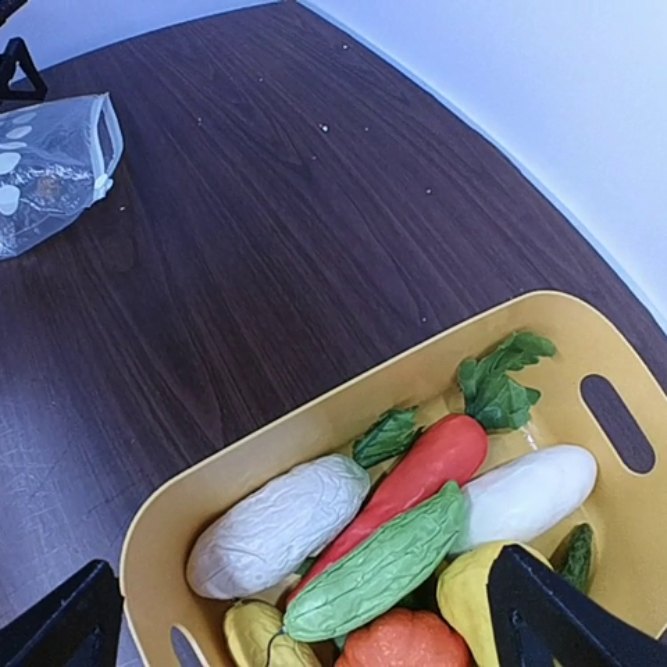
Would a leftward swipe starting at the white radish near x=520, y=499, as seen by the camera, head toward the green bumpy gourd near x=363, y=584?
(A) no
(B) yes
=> (B) yes
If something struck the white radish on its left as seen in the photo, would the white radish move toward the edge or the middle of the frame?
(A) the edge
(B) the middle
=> (A) the edge
